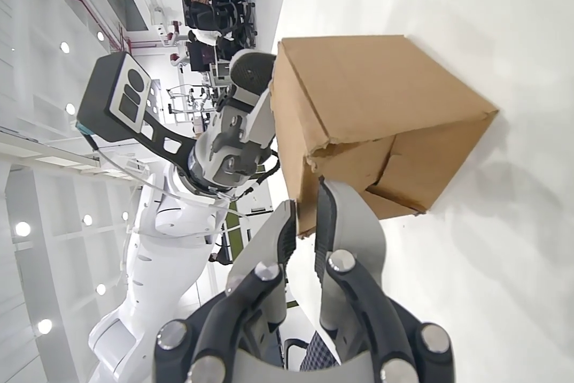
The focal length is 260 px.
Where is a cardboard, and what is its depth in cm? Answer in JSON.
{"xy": [370, 114], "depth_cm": 10.7}
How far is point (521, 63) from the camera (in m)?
0.09
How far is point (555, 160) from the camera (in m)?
0.09
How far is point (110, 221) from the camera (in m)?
5.30
